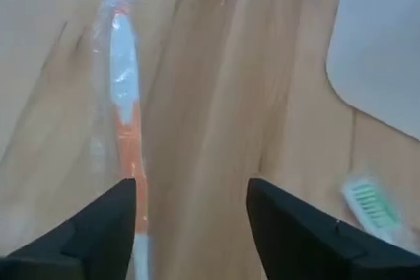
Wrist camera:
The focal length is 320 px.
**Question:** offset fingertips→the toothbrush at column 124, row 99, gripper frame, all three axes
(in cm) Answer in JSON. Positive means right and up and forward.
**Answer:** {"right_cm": -3.3, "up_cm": 1.6, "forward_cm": 6.1}

